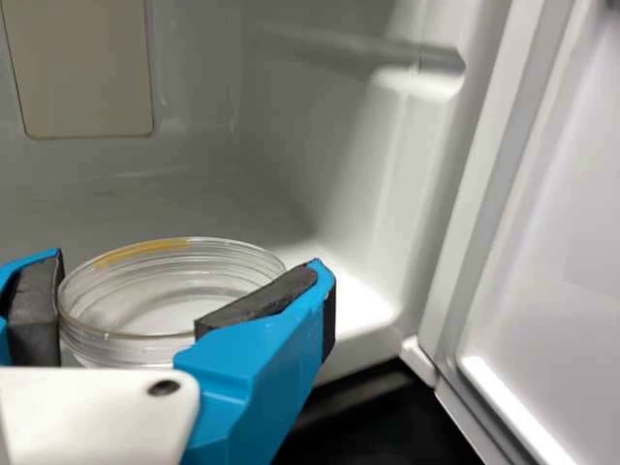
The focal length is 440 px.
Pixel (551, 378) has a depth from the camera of 184 mm.
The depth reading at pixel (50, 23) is 348 mm.
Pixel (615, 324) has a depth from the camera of 154 mm.
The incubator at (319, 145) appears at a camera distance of 330 mm.
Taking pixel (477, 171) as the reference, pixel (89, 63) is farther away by 163 mm.
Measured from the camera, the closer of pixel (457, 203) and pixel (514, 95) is pixel (514, 95).
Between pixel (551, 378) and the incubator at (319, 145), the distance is 214 mm.
